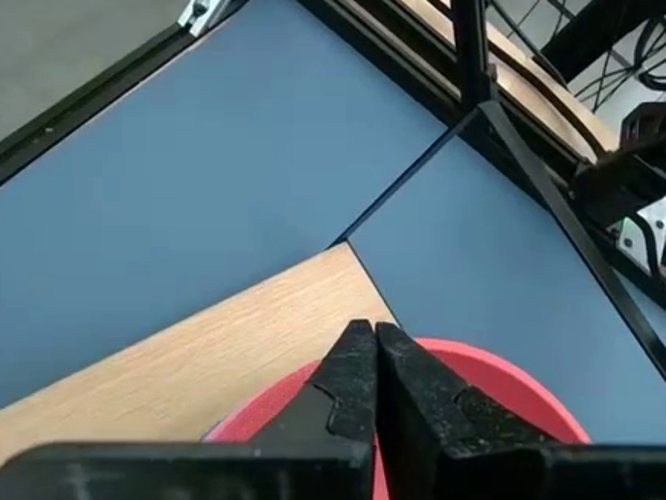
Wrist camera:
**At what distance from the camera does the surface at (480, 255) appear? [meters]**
0.454 meters

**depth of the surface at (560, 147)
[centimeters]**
51.4 centimeters

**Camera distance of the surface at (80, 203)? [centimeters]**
30.4 centimeters

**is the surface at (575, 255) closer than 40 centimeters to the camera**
no

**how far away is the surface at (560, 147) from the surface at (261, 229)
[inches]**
13.4 inches

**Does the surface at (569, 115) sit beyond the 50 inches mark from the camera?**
no

